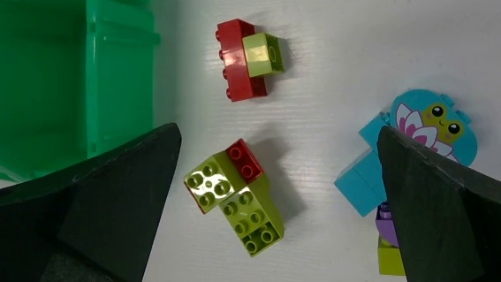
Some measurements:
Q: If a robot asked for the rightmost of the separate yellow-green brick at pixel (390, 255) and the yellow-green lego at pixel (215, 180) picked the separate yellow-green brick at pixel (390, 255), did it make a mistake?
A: No
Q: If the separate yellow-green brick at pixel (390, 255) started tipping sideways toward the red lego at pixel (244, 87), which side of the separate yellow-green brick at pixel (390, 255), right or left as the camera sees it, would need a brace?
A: Left
